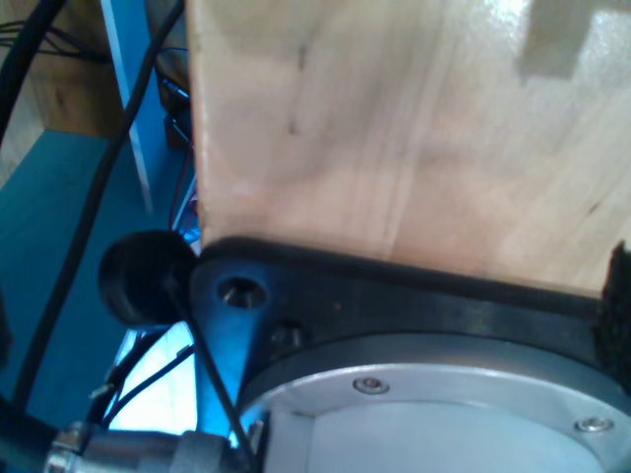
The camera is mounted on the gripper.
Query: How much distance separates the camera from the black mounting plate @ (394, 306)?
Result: 12.7 cm
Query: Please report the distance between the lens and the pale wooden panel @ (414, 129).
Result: 10.2 cm
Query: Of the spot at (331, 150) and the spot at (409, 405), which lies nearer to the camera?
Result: the spot at (331, 150)
